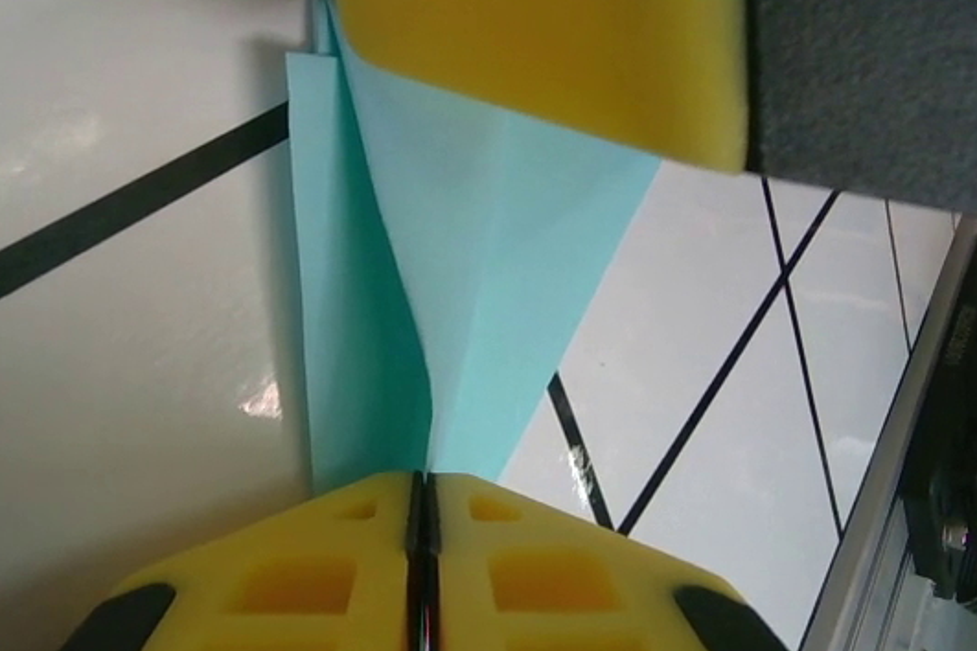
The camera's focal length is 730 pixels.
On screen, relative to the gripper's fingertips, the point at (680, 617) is lower.
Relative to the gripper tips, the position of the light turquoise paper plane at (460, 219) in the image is higher.
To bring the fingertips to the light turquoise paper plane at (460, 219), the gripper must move 5 millimeters right, 29 millimeters up and 26 millimeters forward.
